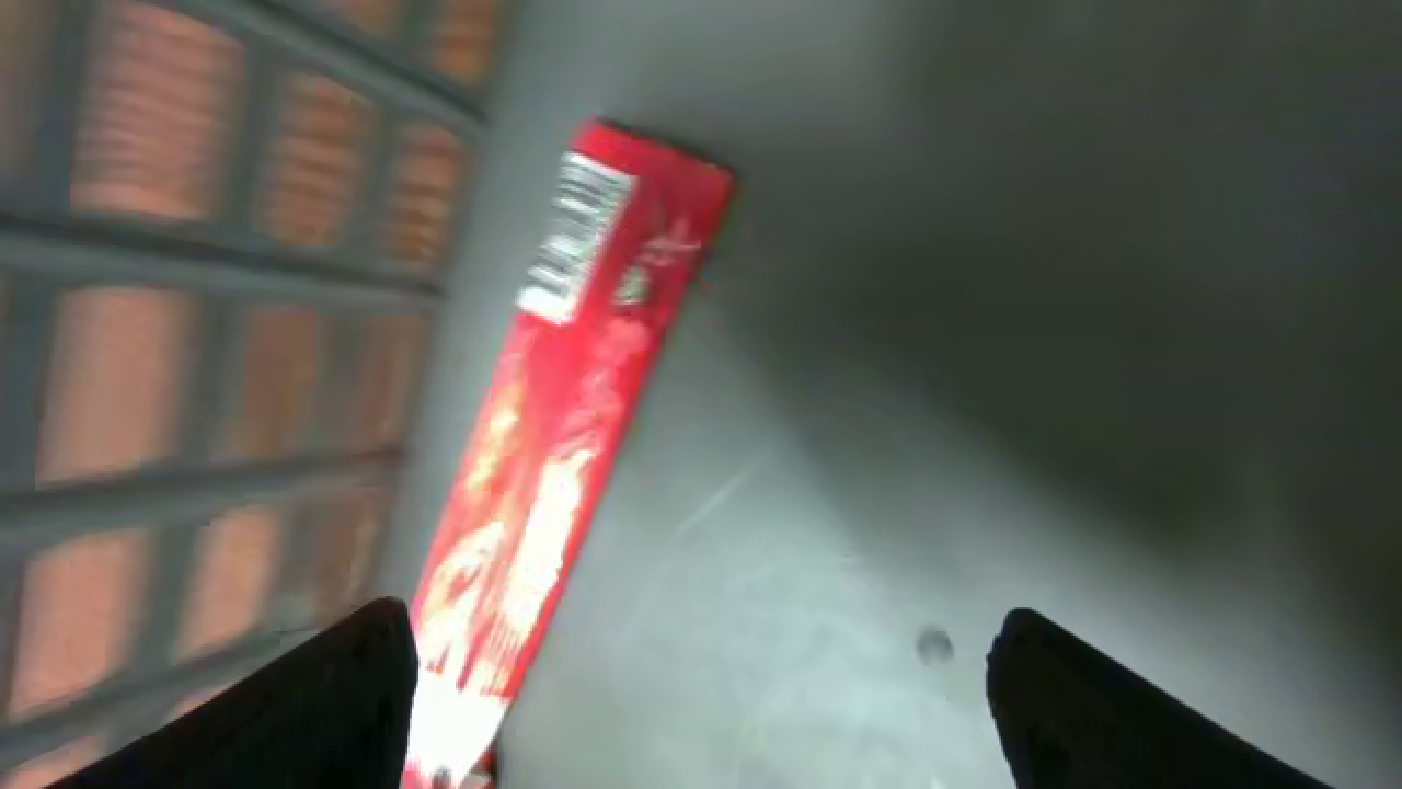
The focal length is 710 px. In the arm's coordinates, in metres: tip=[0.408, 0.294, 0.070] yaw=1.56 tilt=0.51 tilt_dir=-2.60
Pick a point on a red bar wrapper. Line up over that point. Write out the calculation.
Red bar wrapper: at (640, 193)
Spot straight below the gripper: (761, 568)
Offset right in the image ~ -0.025 m
Offset up in the image ~ 0.072 m
Image right, in the arm's axes = (cos(yaw), sin(yaw)) = (cos(1.56), sin(1.56)) = (0.011, 1.000)
Image up, in the arm's axes = (-sin(yaw), cos(yaw)) = (-1.000, 0.011)
Move = offset right * image right + offset up * image up = -0.025 * (0.011, 1.000) + 0.072 * (-1.000, 0.011) = (-0.072, -0.024) m
New position = tip + move = (0.408, 0.294) + (-0.072, -0.024) = (0.336, 0.270) m
Length of the move = sqrt((-0.072)**2 + (-0.024)**2) = 0.076 m
Lined up before moving (within 0.02 m)? 0.076 >= 0.02, so no
